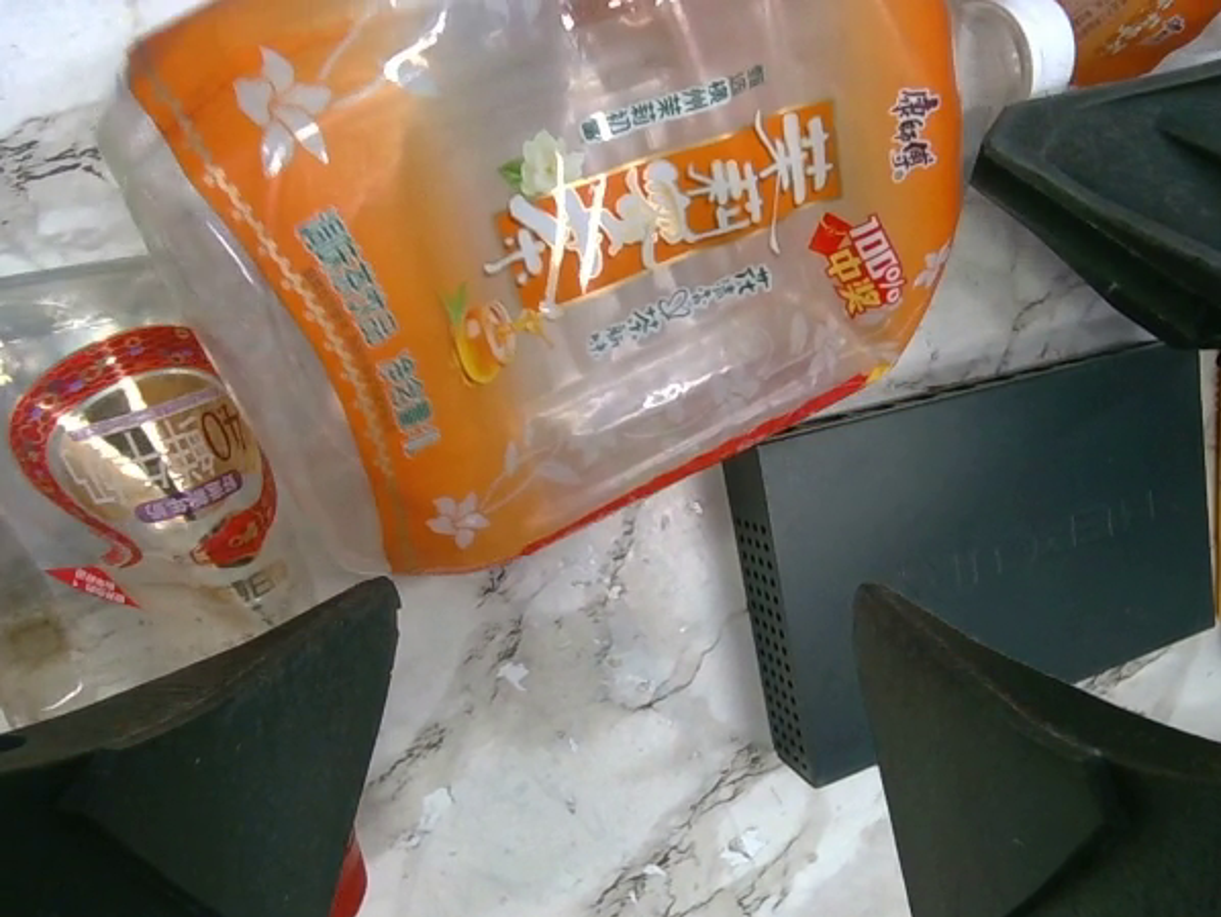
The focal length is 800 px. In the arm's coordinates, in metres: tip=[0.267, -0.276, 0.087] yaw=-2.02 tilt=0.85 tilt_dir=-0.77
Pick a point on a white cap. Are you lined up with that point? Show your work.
White cap: at (1058, 66)
Spot straight below the gripper: (546, 551)
Error right in the image ≈ 0.110 m
Error up in the image ≈ 0.117 m
Image right, in the arm's axes = (cos(yaw), sin(yaw)) = (cos(-2.02), sin(-2.02)) = (-0.434, -0.901)
Image up, in the arm's axes = (-sin(yaw), cos(yaw)) = (0.901, -0.434)
Move = error right * image right + error up * image up = 0.110 * (-0.434, -0.901) + 0.117 * (0.901, -0.434) = (0.058, -0.150) m
New position = tip + move = (0.267, -0.276) + (0.058, -0.150) = (0.325, -0.426) m
Distance to move = sqrt(0.058^2 + (-0.150)^2) = 0.161 m
Lined up (within 0.02 m)? 0.161 >= 0.02, so no
